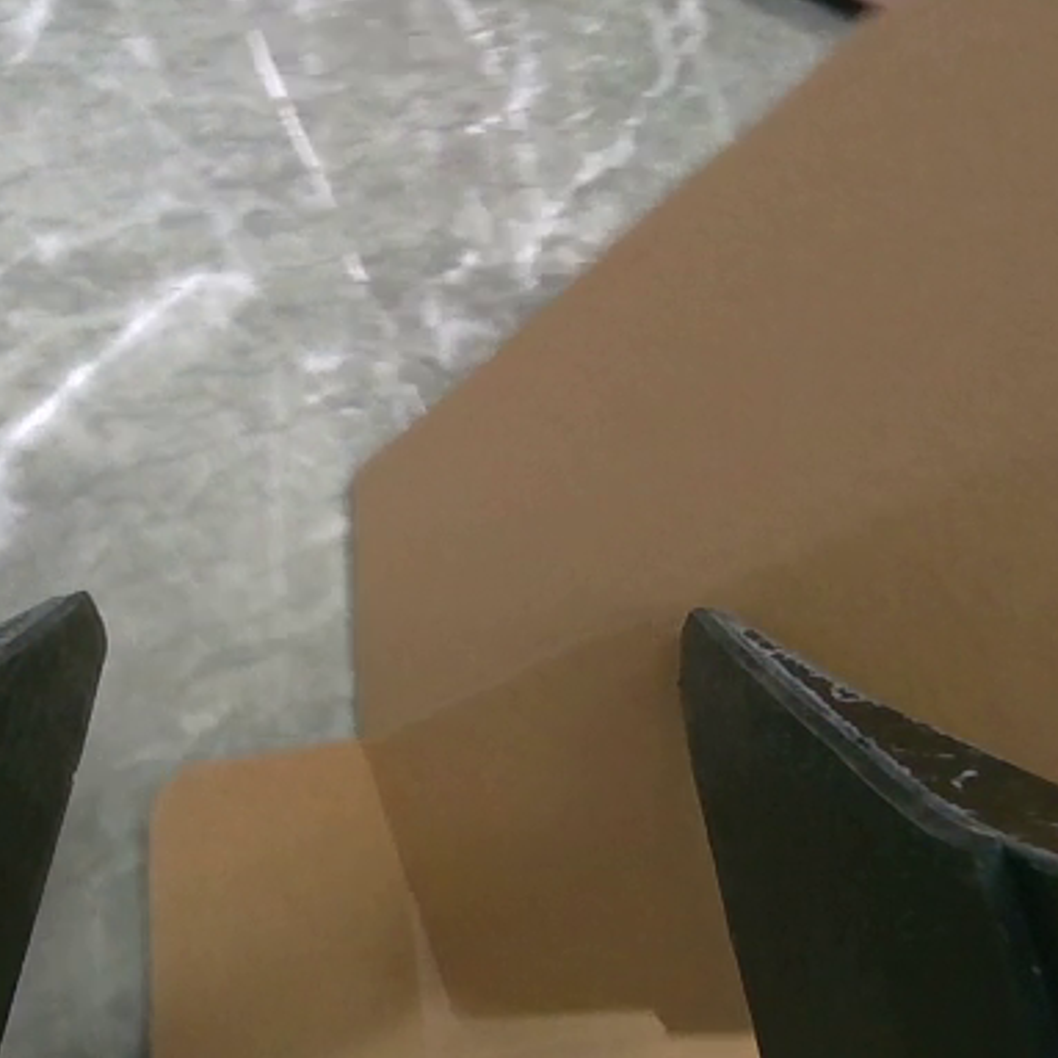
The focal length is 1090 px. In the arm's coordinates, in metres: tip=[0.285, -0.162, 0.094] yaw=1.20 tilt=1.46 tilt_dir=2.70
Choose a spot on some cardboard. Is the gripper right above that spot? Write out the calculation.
Cardboard: pixel (937, 390)
Going straight down, the gripper lands at: (189, 783)
Error right in the image: about 0.043 m
Error up in the image: about 0.018 m
Image right, in the arm's axes = (cos(yaw), sin(yaw)) = (cos(1.20), sin(1.20)) = (0.362, 0.932)
Image up, in the arm's axes = (-sin(yaw), cos(yaw)) = (-0.932, 0.362)
Move = error right * image right + error up * image up = 0.043 * (0.362, 0.932) + 0.018 * (-0.932, 0.362) = (-0.001, 0.047) m
Target = tip + move = (0.285, -0.162) + (-0.001, 0.047) = (0.284, -0.115) m
Distance to move = sqrt((-0.001)^2 + 0.047^2) = 0.047 m
Lined up (within 0.02 m)? 0.047 >= 0.02, so no
